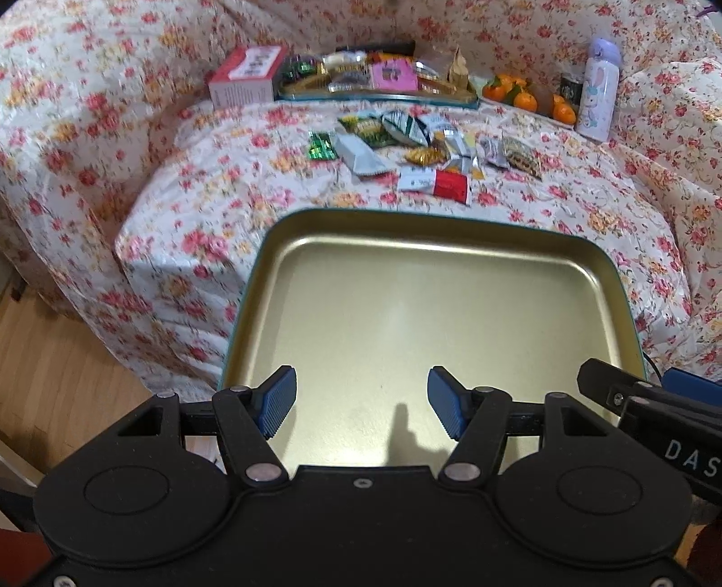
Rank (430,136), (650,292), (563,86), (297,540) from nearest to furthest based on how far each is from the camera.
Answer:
(297,540), (650,292), (430,136), (563,86)

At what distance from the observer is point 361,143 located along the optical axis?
0.341 metres

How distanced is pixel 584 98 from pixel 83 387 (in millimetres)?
1455

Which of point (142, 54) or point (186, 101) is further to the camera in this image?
point (186, 101)

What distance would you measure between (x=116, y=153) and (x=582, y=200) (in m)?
0.577

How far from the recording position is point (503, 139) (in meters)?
0.363

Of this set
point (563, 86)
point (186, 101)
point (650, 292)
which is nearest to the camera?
point (650, 292)

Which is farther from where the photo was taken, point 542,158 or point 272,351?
point 542,158

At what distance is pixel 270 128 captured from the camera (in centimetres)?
39.8

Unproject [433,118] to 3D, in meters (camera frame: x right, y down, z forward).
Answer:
(0.087, -0.221, 0.376)

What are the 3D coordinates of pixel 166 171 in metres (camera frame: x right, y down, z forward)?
(-0.247, -0.153, 0.347)

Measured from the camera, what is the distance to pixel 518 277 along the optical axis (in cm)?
27.2

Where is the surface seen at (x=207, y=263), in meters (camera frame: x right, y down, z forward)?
(-0.141, -0.029, 0.279)

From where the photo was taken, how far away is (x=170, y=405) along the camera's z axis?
79mm

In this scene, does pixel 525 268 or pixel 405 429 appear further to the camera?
pixel 525 268

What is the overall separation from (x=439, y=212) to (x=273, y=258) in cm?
16.4

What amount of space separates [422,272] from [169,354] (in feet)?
1.213

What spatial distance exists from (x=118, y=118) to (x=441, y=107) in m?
0.429

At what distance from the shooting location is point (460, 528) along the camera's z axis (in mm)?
45

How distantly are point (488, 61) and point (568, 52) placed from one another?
0.161 metres

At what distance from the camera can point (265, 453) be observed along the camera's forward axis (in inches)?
2.56

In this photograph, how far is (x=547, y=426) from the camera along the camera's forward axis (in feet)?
0.236

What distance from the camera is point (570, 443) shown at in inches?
2.42
